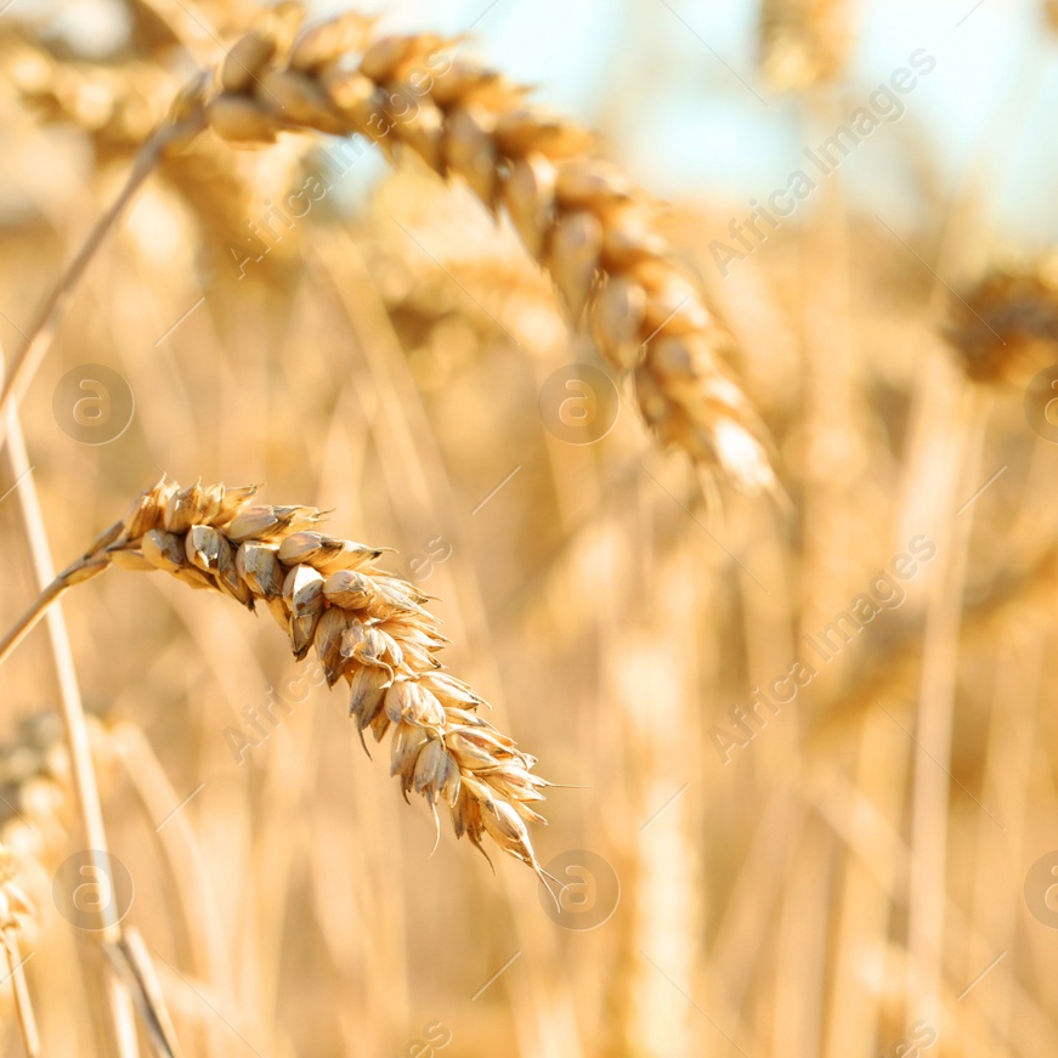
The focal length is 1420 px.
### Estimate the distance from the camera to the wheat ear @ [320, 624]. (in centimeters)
20.1 centimeters

